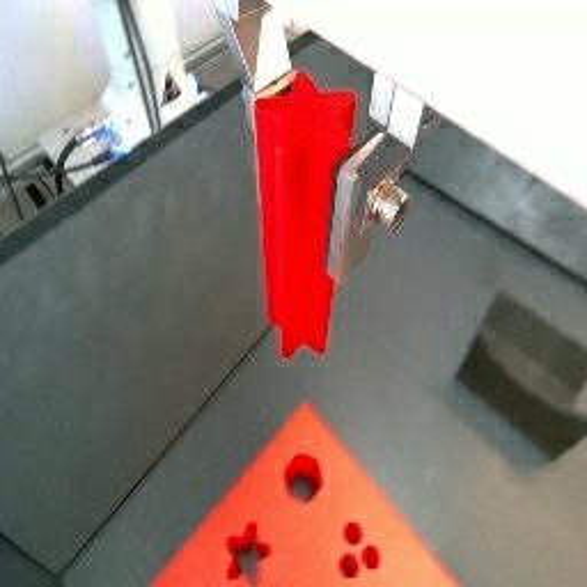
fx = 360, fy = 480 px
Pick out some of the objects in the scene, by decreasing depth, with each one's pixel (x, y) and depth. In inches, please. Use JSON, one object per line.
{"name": "dark gray block", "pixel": [523, 365], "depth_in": 17.5}
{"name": "red board with holes", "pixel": [306, 512], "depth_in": 12.8}

